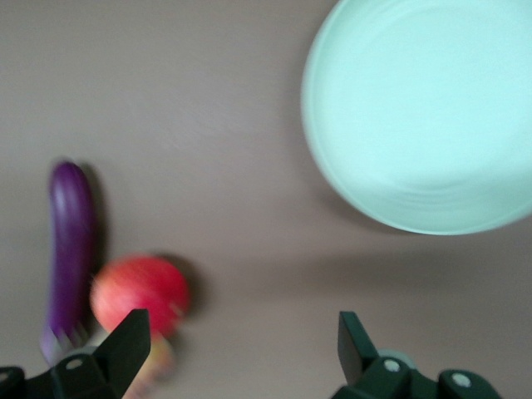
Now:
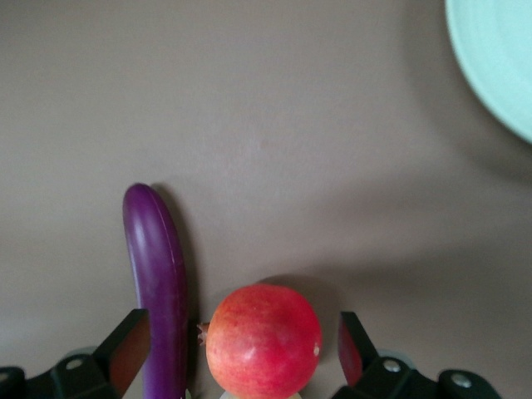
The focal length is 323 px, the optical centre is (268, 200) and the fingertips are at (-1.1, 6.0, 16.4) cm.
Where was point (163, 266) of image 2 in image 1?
[76, 229]
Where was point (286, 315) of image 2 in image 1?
[159, 284]
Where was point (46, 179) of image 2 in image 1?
out of view
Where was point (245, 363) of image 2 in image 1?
[120, 312]
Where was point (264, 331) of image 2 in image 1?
[139, 292]
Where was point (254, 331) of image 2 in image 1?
[132, 291]
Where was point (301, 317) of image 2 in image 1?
[171, 287]
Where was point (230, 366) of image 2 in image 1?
[109, 312]
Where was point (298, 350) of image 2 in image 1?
[162, 309]
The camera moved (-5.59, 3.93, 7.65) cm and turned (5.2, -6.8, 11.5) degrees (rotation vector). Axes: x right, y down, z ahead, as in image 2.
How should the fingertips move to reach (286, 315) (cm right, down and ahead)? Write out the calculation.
In image 1: (159, 284)
Lens distortion: small
Without the rotation = (159, 284) rotated by (-5.2, 6.8, -11.5) degrees = (219, 330)
Parallax in x = 219 - 286 = -67 px
Pixels from centre = 219 - 268 = -49 px
Depth = (focal length * move right - pixels from centre * move ahead) / parallax = (323 * (-5.59) - (-49) * 7.65) / (-67) = (-1805.57 - (-374.85)) / (-67) = -1430.72 / (-67) = 21.4 cm
Right of the camera = (x - centre x) * depth / focal length = (286 - 268) * 21.4 / 323 = 1.2 cm
Down from the camera = (y - centre y) * depth / focal length = (315 - 200) * 21.4 / 323 = 7.6 cm
Offset = (right, down, depth) - fingertips = (1.2, 7.6, 21.4) - (-1.1, 6.0, 16.4) = (2.3, 1.6, 5.0) cm
Would closing now pinch that exact spot? no
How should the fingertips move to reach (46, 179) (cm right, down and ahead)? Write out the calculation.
In image 1: out of view, so can't triangulate
Estimated depth ≈ 30.6 cm
Right of the camera ≈ -21.3 cm
Down from the camera ≈ -2.0 cm
Offset = (right, down, depth) - fingertips = (-21.3, -2.0, 30.6) - (-1.1, 6.0, 16.4) = (-20.2, -8.0, 14.2) cm
Would closing now pinch that exact spot? no
